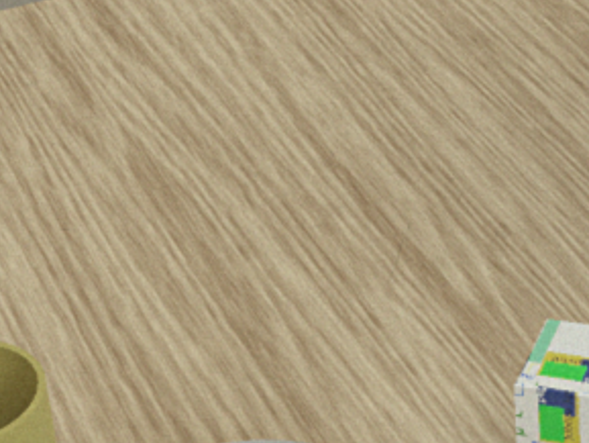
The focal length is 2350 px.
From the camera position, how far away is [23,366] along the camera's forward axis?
93.7 centimetres

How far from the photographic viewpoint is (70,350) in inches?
44.71

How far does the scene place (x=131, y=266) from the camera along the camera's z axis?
1.193m

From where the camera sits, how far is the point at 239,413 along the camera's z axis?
1082 mm
